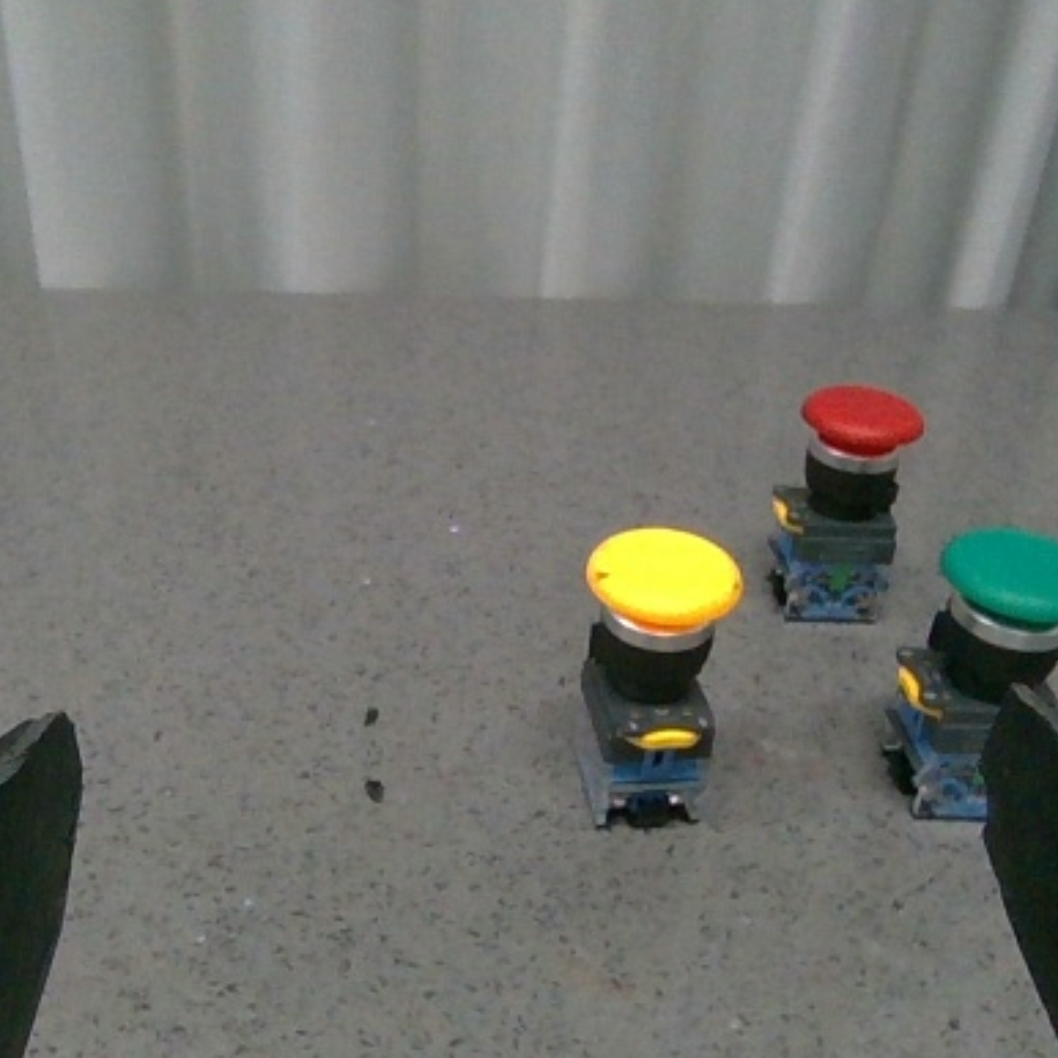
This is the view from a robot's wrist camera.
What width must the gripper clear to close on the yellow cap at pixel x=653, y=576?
Approximately 38 millimetres.
